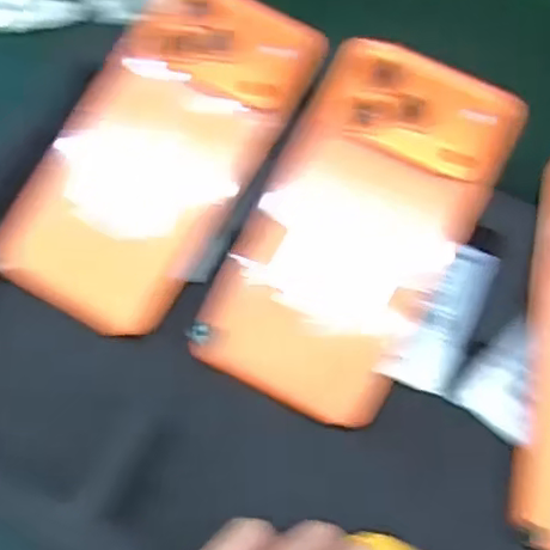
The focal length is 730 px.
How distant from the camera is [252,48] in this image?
0.336m

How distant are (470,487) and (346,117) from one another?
0.167m

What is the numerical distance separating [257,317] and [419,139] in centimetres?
10.5

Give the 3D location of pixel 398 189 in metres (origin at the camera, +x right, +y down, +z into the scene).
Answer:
(0.054, -0.037, 0.318)

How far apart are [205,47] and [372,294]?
137 mm

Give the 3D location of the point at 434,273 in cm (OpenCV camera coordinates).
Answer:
(6.9, -0.1, 31.7)

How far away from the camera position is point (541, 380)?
0.307m

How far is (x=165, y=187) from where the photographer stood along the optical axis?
1.075 feet

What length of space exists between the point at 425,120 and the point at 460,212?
4.3 cm

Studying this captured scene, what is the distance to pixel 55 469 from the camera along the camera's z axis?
287mm

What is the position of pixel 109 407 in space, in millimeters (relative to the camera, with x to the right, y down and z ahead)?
(-67, 53, 295)

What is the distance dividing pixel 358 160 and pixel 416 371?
0.095 meters

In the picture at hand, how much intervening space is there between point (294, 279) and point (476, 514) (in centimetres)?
12.4

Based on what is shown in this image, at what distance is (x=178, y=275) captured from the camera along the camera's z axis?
32.4 cm

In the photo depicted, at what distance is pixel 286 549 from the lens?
259 millimetres

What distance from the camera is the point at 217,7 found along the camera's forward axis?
0.342 metres

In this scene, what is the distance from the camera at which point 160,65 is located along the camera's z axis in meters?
0.332

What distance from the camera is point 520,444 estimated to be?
1.001 ft
